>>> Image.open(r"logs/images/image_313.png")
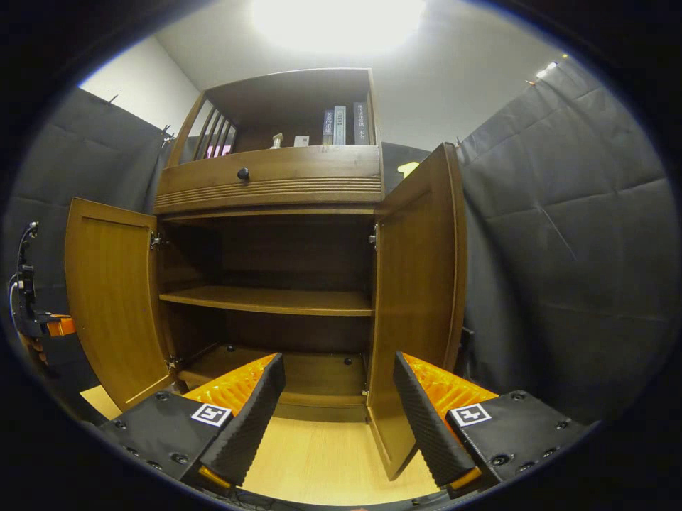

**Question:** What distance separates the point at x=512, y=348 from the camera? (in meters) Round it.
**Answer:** 0.66

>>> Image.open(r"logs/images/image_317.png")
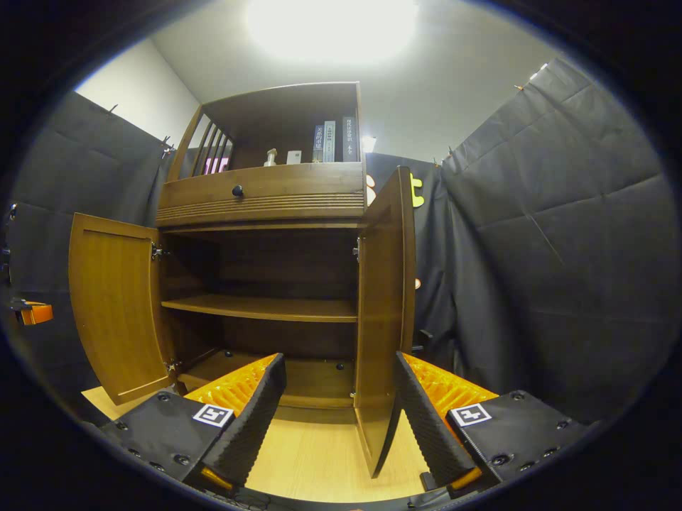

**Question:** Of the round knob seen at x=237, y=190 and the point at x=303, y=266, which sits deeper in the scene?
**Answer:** point at x=303, y=266

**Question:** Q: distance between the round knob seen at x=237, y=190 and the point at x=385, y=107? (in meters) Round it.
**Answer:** 1.38

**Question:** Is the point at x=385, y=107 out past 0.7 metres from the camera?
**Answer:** yes

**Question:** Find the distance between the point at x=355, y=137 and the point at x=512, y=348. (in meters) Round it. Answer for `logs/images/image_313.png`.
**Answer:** 1.05

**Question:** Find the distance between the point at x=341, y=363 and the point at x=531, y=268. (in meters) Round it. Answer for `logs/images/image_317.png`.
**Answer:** 0.78

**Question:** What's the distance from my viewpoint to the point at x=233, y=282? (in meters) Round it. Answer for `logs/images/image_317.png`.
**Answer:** 0.84

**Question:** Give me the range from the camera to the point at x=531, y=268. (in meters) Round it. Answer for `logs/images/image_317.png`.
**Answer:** 0.57

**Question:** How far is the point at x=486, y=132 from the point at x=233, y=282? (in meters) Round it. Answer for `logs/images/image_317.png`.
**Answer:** 1.36

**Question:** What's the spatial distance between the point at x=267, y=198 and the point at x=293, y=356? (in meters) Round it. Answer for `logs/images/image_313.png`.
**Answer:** 0.61

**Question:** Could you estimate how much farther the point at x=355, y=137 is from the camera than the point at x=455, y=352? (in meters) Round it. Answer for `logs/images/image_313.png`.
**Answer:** 0.42

